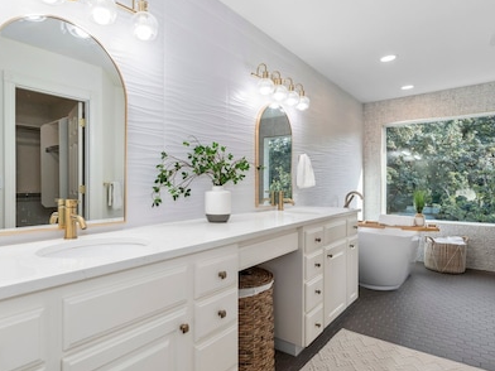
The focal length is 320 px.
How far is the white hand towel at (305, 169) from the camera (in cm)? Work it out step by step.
Edge pixels: (305, 153), (305, 188)
Real size ≈ 35.2 cm
Size in the image = 188 - 153 = 35 px
Distance from the camera = focal length · real size / size in the image = 320 · 35.2 / 35 = 321.8 cm
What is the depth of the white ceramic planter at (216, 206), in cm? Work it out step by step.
Edge pixels: (218, 186), (218, 223)
Real size ≈ 22.5 cm
Size in the image = 223 - 186 = 37 px
Distance from the camera = focal length · real size / size in the image = 320 · 22.5 / 37 = 194.6 cm
